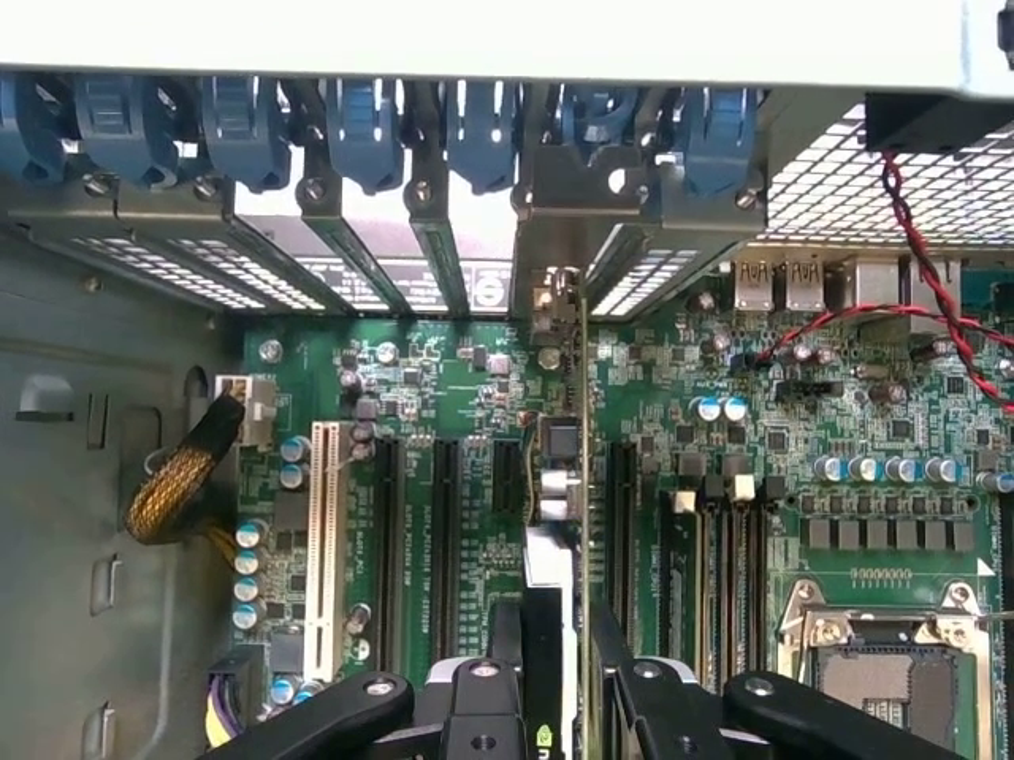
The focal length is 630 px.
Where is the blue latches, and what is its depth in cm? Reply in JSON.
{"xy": [366, 136], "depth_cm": 10.3}
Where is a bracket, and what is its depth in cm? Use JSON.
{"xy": [590, 187], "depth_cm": 11.5}
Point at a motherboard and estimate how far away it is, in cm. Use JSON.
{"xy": [428, 380], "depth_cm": 22.5}
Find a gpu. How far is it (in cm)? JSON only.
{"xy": [553, 491], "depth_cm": 15.1}
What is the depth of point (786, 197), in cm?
15.7
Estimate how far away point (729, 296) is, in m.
0.221
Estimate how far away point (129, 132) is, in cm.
10.3
